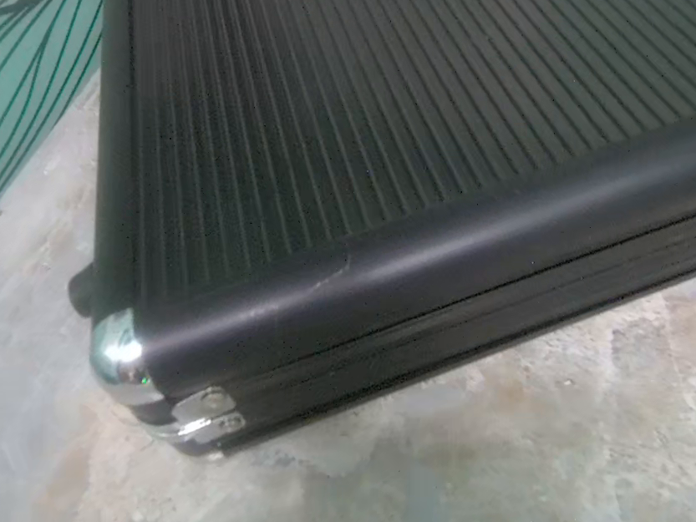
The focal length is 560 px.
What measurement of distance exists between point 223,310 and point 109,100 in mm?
104

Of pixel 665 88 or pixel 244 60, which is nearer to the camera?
pixel 665 88

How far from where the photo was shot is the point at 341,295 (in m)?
0.144

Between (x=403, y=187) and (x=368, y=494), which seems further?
(x=368, y=494)

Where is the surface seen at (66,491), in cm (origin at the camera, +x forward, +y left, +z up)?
(19.6, 9.1, -7.0)

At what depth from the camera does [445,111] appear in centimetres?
16.5

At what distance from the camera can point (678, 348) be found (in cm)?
17.6

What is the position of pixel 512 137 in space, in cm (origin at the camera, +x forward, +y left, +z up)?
(15.5, -4.7, 3.3)

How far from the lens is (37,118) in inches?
14.08

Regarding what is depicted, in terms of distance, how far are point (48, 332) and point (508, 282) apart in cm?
18.5

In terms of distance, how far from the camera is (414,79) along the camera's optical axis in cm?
17.6

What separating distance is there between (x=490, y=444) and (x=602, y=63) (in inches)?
4.52

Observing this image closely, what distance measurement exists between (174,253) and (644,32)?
0.505 ft

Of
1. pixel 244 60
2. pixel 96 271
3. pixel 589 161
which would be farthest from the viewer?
pixel 244 60

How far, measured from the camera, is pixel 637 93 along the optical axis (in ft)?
0.502

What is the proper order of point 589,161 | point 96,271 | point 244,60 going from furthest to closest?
point 244,60 > point 96,271 > point 589,161

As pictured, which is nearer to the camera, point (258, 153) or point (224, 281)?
point (224, 281)

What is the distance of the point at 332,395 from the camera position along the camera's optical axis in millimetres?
175

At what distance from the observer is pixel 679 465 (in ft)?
0.520

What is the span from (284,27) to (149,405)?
0.427 feet

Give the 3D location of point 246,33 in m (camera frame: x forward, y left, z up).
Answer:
(0.207, 0.037, 0.079)

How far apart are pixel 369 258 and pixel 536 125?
61mm

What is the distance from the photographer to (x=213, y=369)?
5.83 inches
